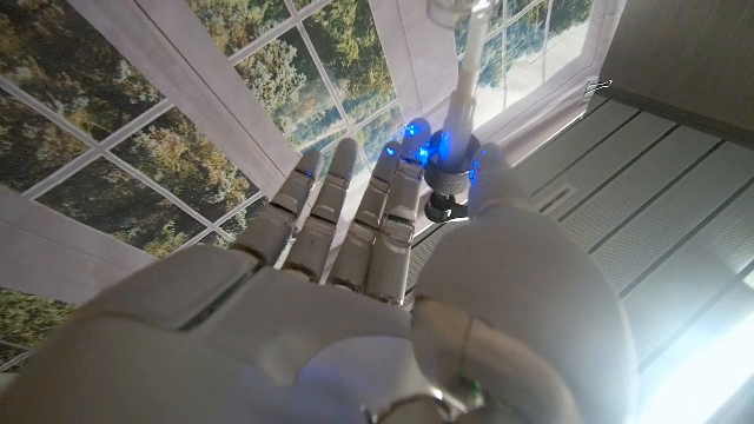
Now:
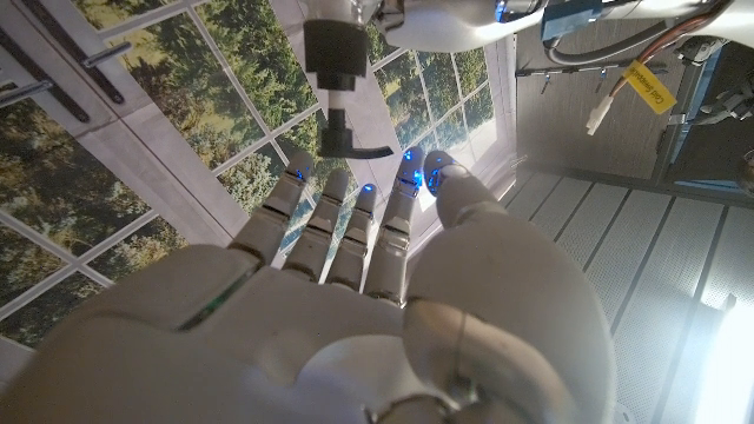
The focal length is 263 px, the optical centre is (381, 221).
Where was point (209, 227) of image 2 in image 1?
[229, 126]
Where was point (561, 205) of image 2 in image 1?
[626, 146]
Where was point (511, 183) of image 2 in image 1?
[578, 114]
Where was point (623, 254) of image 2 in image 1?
[677, 216]
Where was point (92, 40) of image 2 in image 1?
out of view
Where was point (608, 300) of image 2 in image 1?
[639, 259]
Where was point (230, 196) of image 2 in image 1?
[250, 92]
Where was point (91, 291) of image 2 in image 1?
[120, 177]
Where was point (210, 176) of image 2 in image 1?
[226, 64]
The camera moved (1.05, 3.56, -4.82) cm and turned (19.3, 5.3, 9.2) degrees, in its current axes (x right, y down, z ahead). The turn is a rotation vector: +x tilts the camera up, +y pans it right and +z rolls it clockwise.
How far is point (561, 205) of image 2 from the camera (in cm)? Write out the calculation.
Match in image 1: (626, 146)
Lens distortion: small
With the camera's turn undone = (626, 146) rotated by (-19.3, -5.3, -9.2) degrees = (566, 207)
Shift in x = 566 − 561 = 5 px, too small to triangulate
Depth by eye ≈ 169.8 cm
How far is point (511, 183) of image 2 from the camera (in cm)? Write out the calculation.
Match in image 1: (578, 114)
Lens distortion: small, but non-square pixels can throw off triangulation
Depth by eye ≈ 102.7 cm
